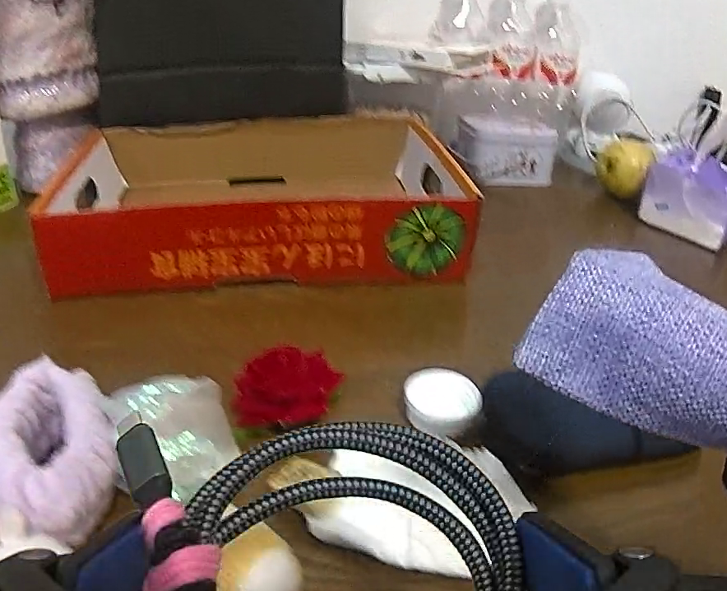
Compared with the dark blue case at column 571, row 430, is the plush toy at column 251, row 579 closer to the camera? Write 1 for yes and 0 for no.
1
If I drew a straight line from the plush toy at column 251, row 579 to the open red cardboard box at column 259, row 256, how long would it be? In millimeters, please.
280
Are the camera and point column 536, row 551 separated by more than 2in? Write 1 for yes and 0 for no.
1
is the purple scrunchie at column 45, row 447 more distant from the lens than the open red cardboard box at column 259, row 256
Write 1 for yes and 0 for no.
0
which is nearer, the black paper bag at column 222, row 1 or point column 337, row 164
black paper bag at column 222, row 1
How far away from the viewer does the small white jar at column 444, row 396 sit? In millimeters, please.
330
